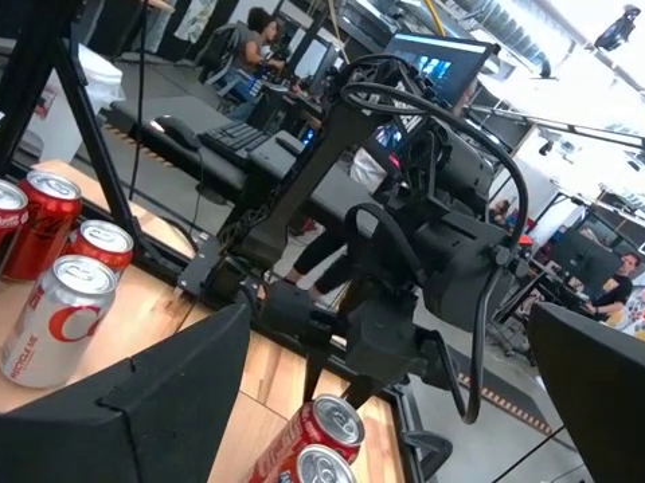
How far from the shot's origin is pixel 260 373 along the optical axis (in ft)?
2.11

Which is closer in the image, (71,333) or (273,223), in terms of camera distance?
(71,333)

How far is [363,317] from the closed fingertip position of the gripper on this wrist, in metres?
0.24

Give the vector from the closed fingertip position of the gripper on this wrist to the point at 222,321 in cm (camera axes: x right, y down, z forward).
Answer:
(-4.0, -0.2, -1.3)

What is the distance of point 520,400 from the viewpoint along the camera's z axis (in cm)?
355.4

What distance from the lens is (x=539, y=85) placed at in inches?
180.52

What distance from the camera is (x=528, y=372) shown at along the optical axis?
4.29 metres

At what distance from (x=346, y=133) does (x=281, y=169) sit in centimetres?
60.0

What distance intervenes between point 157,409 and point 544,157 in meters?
5.64

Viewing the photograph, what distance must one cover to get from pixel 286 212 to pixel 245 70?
430.7 centimetres

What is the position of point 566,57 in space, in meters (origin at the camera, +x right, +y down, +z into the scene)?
(2.539, -1.923, 4.326)

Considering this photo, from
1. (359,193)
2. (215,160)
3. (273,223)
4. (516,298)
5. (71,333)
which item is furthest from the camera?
(516,298)

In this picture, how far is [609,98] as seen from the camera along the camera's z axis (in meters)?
4.19

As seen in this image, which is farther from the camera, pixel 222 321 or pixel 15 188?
pixel 15 188

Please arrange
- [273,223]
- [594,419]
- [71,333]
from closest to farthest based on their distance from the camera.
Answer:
[594,419]
[71,333]
[273,223]

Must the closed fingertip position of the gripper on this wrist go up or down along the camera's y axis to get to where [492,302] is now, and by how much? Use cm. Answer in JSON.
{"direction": "down", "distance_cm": 2.6}

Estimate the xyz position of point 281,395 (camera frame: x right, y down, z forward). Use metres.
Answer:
(-0.058, 0.223, 0.632)

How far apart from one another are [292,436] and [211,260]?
0.47 metres

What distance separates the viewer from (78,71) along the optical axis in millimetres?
609

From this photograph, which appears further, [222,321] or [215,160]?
[215,160]

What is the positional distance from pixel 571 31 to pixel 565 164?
4.933ft

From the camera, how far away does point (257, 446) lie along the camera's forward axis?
0.47m

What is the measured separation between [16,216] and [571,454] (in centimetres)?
394.9

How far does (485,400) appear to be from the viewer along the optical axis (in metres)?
3.15

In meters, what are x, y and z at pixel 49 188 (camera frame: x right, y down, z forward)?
(-0.303, -0.059, 0.502)

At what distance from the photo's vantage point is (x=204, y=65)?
4687mm

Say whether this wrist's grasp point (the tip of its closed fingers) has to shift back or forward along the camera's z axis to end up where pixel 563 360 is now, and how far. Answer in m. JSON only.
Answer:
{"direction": "back", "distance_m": 0.021}
